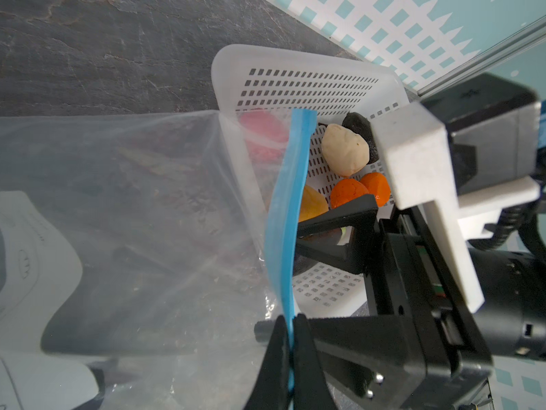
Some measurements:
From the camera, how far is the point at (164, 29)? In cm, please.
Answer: I'd say 29.0 centimeters.
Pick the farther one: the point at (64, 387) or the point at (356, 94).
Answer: The point at (356, 94), I'd say.
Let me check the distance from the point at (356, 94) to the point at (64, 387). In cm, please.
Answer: 47.3 centimeters or so.
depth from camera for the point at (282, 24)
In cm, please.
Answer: Roughly 40.1 centimeters.
